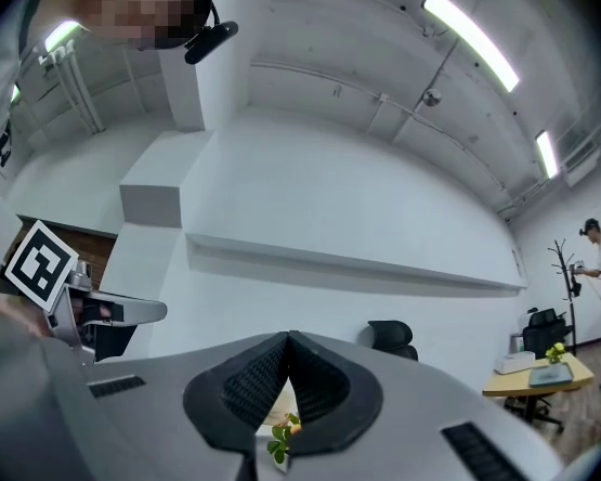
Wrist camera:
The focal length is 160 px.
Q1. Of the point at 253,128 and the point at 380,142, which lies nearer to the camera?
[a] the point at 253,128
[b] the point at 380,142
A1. [a] the point at 253,128

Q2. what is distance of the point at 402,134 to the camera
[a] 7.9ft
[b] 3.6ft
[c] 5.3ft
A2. [c] 5.3ft

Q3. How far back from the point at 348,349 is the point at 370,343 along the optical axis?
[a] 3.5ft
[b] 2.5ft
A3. [b] 2.5ft

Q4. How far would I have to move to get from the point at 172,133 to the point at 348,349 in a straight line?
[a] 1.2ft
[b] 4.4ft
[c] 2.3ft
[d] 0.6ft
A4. [b] 4.4ft

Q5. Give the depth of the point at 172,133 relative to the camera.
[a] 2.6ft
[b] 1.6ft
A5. [a] 2.6ft

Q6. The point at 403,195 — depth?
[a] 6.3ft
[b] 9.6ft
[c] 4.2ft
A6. [c] 4.2ft

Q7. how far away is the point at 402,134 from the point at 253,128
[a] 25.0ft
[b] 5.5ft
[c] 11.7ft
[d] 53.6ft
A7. [b] 5.5ft

